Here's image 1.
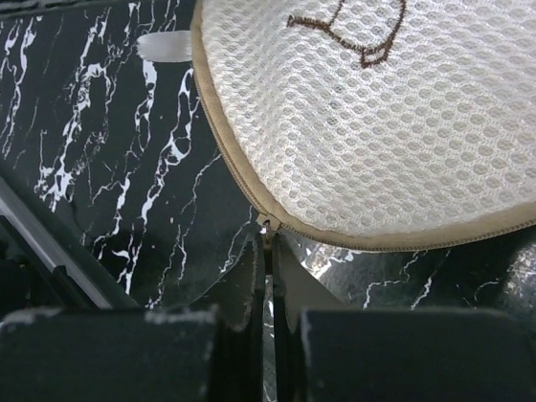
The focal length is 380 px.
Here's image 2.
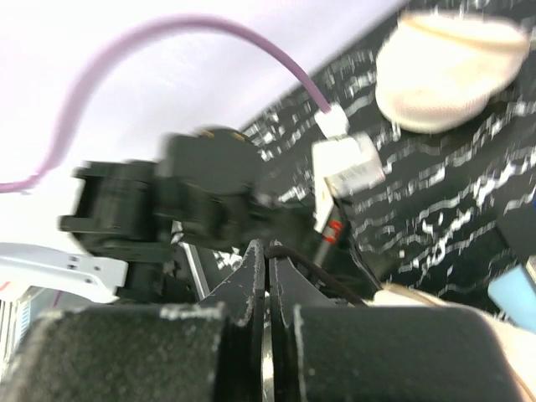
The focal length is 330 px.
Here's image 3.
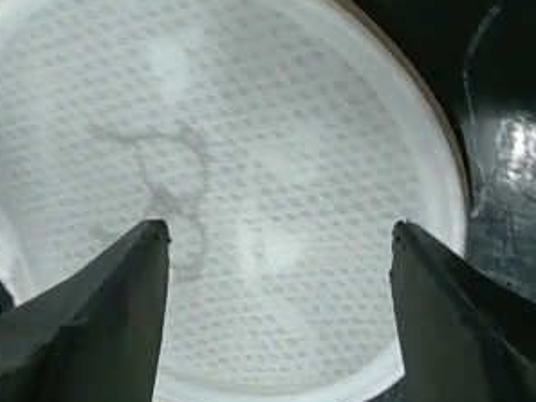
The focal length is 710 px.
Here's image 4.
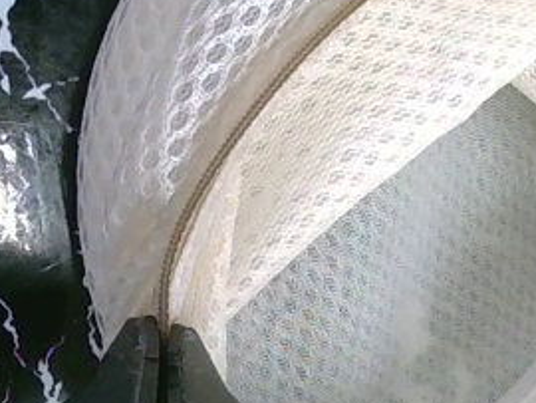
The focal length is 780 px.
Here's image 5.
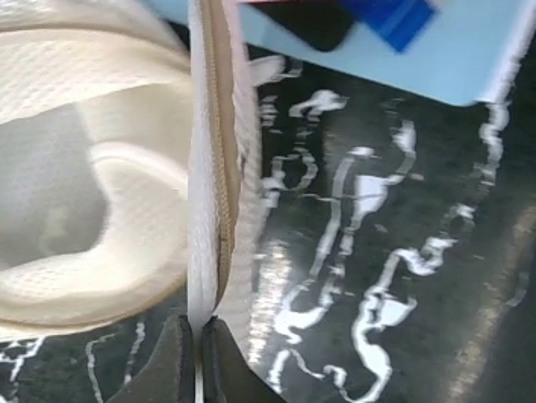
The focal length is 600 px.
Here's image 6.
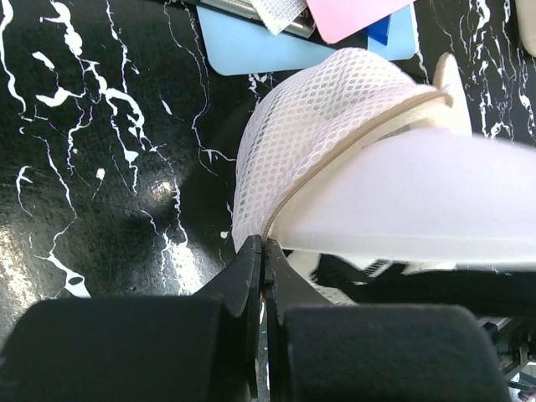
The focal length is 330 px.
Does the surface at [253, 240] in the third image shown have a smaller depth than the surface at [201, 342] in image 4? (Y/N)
N
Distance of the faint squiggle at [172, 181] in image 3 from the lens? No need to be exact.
approximately 21 cm
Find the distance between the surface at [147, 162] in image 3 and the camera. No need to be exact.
approximately 21 cm
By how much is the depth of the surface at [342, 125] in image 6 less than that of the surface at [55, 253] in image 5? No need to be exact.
14 cm
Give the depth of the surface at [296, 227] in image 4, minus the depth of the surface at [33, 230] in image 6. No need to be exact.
-3 cm
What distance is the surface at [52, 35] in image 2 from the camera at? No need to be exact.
approximately 49 cm
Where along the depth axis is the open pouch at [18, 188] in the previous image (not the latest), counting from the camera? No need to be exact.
approximately 29 cm
